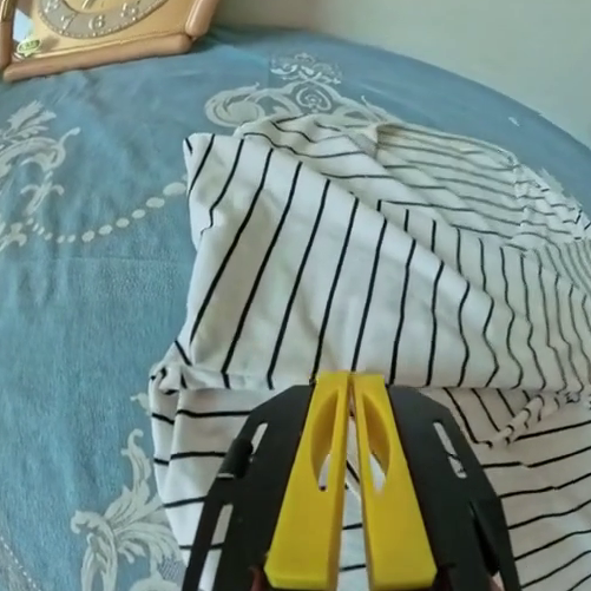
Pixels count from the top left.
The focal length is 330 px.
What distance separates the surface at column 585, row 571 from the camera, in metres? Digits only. 0.137
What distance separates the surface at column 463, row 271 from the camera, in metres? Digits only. 0.274
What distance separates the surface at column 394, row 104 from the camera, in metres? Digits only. 0.438
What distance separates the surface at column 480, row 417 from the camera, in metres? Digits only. 0.204
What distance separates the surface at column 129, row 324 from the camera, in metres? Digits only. 0.218
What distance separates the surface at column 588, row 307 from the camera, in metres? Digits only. 0.298
